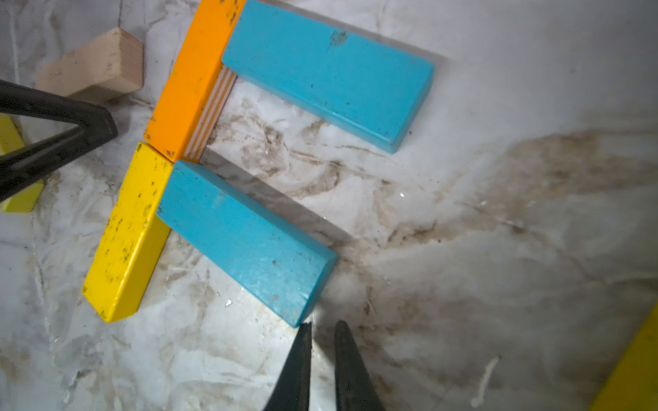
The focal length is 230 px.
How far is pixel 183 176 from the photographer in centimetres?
11.0

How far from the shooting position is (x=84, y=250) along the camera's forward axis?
0.154 metres

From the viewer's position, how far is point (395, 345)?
91mm

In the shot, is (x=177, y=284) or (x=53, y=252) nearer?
(x=177, y=284)

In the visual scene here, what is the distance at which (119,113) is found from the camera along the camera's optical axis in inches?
5.92

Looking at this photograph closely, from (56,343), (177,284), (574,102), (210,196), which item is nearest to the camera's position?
(574,102)

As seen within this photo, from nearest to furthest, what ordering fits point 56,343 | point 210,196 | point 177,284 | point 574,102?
point 574,102 < point 210,196 < point 177,284 < point 56,343

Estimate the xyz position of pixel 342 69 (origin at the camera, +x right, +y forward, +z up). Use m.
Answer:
(0.005, 0.088, 0.048)

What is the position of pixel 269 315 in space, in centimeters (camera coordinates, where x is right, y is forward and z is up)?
(-2.8, 10.8, -4.8)

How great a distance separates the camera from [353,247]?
0.321 ft

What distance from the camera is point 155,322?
13.1 centimetres

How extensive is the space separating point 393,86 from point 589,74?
2.47 inches

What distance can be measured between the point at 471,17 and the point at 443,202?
0.066 meters

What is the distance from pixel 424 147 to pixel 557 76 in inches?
1.81

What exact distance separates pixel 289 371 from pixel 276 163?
0.079m

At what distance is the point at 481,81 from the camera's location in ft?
0.284

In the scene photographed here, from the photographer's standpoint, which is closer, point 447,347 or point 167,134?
point 447,347

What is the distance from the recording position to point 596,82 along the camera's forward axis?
0.076 m

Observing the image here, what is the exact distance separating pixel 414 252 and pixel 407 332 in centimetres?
2.9

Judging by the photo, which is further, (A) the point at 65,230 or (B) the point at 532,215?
(A) the point at 65,230

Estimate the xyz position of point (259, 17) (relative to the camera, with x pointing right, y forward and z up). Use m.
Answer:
(-0.031, 0.101, 0.078)

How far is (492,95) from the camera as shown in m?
0.085

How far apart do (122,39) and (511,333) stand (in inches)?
9.20
